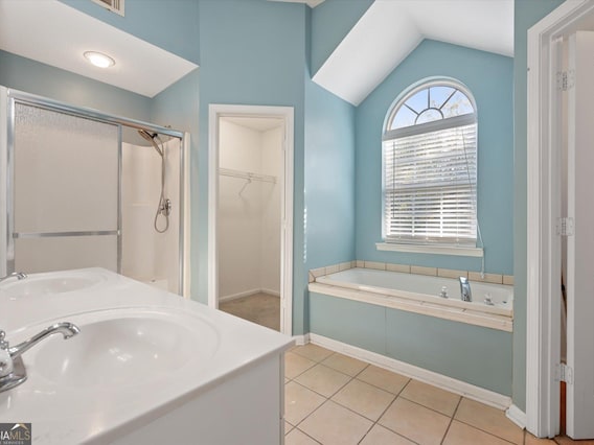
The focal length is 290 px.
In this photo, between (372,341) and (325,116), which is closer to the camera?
(372,341)

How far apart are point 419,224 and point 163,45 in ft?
9.38

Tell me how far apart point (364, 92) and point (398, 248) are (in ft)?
5.77

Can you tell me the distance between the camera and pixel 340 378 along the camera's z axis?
2071 mm

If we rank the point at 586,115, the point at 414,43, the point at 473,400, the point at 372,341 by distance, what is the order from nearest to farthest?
the point at 586,115
the point at 473,400
the point at 372,341
the point at 414,43

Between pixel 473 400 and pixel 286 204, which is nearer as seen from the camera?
pixel 473 400

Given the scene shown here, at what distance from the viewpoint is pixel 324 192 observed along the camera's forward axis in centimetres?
287

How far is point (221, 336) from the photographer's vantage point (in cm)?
80

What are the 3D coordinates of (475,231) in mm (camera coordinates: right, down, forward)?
(1652, 82, 2655)

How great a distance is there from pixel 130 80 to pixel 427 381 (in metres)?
3.74

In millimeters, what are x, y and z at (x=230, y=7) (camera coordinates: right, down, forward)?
(-581, -1889, 2546)

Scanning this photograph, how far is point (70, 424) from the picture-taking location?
17.9 inches

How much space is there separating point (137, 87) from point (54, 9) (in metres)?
1.11

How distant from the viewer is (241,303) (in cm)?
398

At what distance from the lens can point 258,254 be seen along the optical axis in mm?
4507

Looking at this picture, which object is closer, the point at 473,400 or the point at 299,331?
the point at 473,400

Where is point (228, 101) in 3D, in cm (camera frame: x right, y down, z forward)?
(-61, -107, 257)

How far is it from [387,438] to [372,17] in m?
2.98

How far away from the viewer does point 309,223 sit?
2.67 metres

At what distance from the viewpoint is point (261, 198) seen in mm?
4538

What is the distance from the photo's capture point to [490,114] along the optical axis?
2556 mm

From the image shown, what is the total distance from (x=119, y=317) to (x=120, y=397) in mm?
508

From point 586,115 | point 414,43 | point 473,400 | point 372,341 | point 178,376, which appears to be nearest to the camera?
point 178,376
